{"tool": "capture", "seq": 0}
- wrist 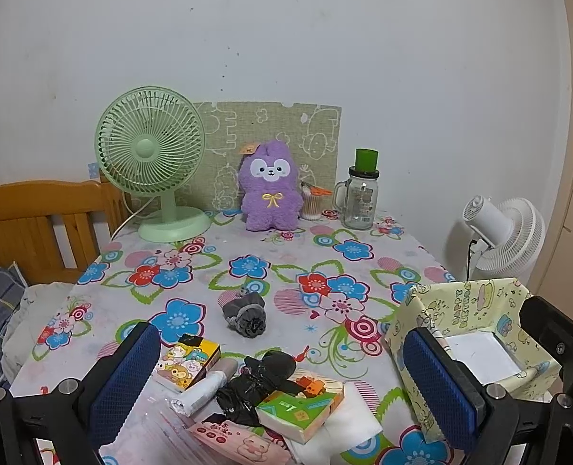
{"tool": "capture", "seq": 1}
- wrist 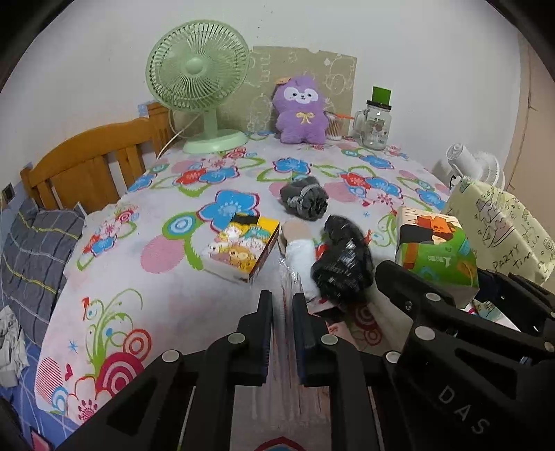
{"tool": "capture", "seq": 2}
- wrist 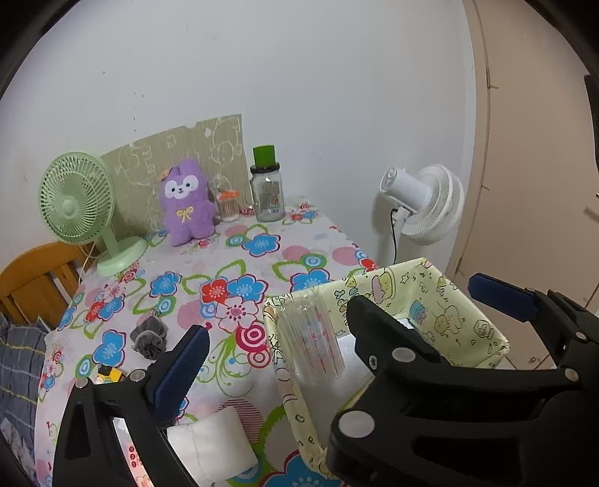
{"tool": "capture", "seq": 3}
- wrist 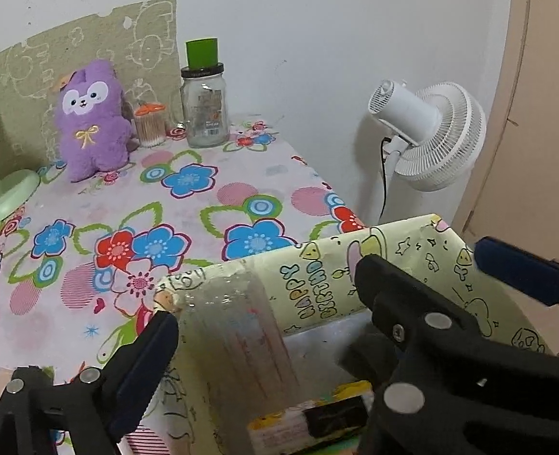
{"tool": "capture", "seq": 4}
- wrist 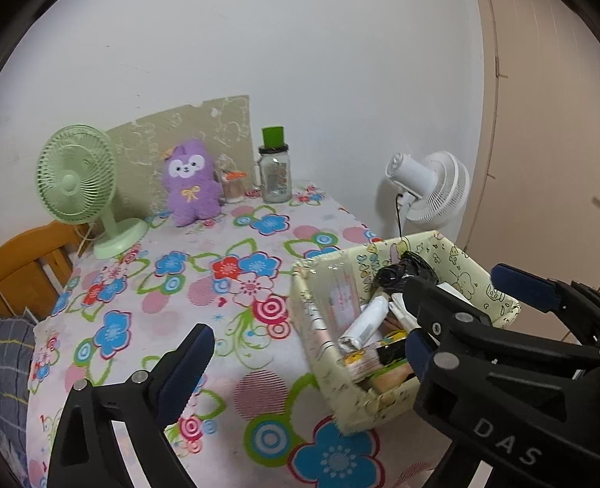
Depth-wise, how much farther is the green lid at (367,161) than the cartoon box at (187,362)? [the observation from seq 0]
348 mm

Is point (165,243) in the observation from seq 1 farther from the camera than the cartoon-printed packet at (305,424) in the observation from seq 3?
Yep

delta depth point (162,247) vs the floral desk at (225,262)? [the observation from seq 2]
80 mm

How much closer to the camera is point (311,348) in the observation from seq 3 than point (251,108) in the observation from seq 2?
309 mm

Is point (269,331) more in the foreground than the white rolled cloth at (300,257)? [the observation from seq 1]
Yep

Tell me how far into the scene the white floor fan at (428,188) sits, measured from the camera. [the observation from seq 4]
686 mm

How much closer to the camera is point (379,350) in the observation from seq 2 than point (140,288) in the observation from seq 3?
197 mm

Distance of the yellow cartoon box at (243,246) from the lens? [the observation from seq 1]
190 mm

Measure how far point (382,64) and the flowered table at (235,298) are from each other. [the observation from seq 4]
821 mm

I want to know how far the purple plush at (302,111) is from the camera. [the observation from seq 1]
462 mm

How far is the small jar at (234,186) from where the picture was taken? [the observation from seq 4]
599 mm

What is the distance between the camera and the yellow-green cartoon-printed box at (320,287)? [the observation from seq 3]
190 mm

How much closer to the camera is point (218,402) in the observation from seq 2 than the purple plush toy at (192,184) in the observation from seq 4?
302 mm

